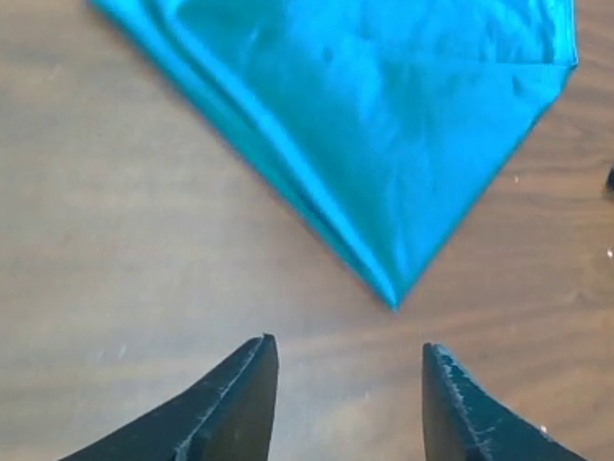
**Could you figure out which of the point at (122, 322) and the point at (413, 47) is farther away? Answer in JSON.**
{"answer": "point at (413, 47)"}

**Compute the norm of the vector from the point at (111, 328) to the point at (132, 395). [millimeters] No need to be exact. Answer in JSON.**
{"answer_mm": 34}

**I'd like the distance from the camera to the point at (82, 218). [millimeters] No need to be exact. Answer in JSON.**
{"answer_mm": 313}

**Find the distance between the point at (117, 164) and the point at (413, 47). [millimeters] No need to be exact. Answer in JSON.**
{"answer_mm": 188}

**depth from camera for the point at (0, 429)
[millimeters] No need to be exact. Answer in JSON.**
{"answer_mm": 296}

**So how far is the point at (82, 218) from the point at (0, 429) in millimeters? No need to be exact. Answer in JSON.**
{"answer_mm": 101}

**Distance from camera to the point at (117, 164): does it exceed 600 mm? Answer in JSON.**
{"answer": false}

**For this image, determine the depth of the point at (111, 328). [millimeters] No need to be exact. Answer in JSON.**
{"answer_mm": 316}

